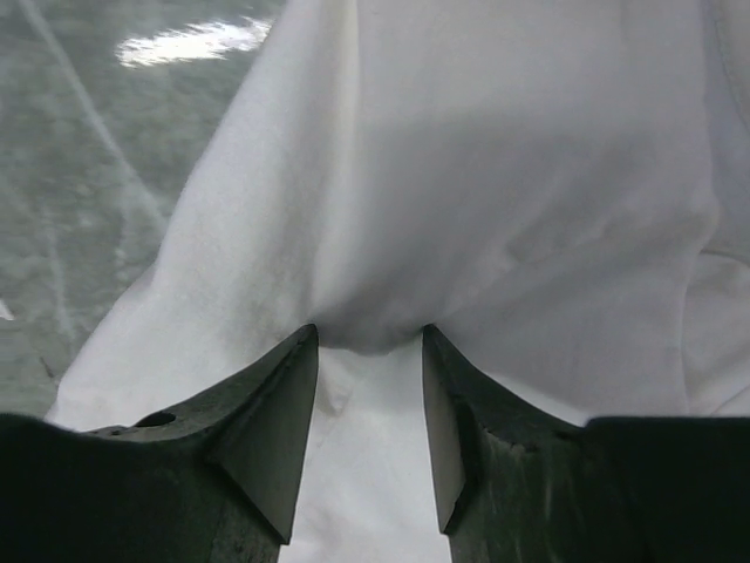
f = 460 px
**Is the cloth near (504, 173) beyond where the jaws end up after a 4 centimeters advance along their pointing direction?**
No.

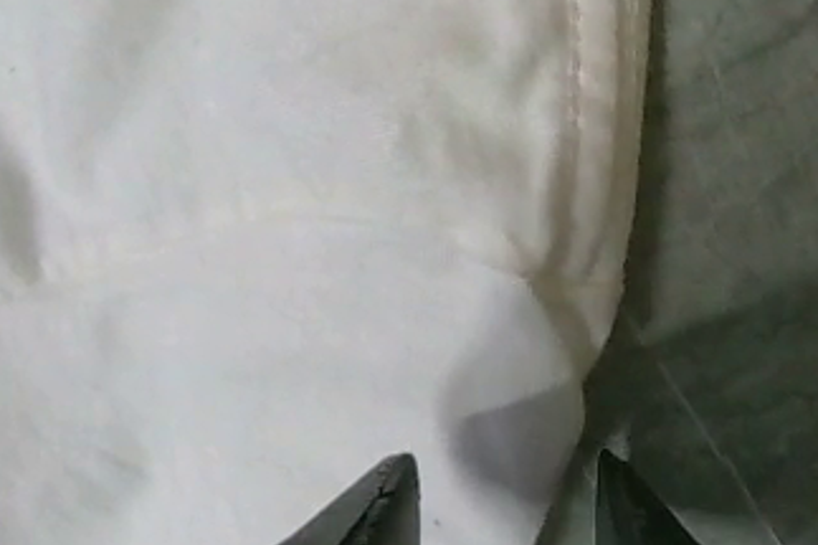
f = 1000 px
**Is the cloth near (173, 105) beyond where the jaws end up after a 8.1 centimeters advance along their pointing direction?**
No.

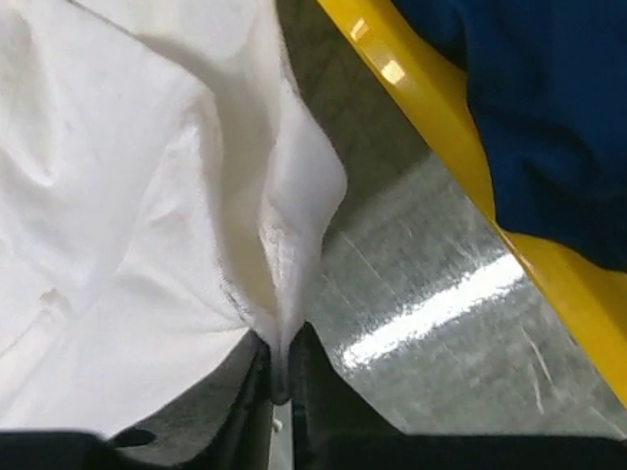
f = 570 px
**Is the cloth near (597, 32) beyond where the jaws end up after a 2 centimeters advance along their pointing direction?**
Yes.

